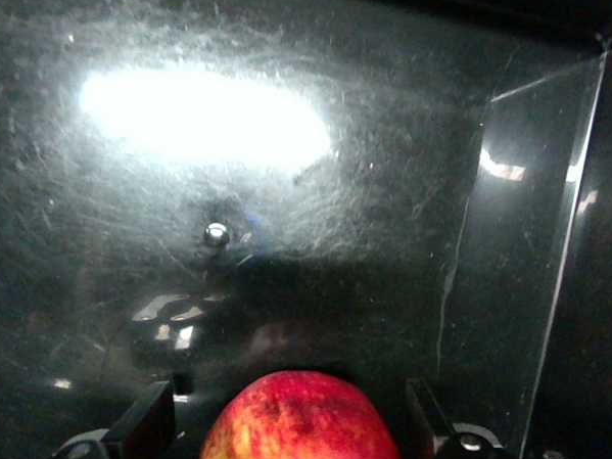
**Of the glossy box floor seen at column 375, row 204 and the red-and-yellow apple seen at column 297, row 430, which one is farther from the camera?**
the glossy box floor

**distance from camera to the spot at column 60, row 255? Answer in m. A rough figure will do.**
0.15m

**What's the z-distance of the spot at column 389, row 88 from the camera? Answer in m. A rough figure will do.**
0.16m

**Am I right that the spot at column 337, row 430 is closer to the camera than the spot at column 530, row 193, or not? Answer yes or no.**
yes

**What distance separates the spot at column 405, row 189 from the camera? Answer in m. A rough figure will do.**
0.16m

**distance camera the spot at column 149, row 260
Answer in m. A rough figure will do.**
0.15m

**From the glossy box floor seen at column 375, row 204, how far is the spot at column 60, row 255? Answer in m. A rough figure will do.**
0.12m

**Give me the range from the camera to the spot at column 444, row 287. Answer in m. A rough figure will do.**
0.16m

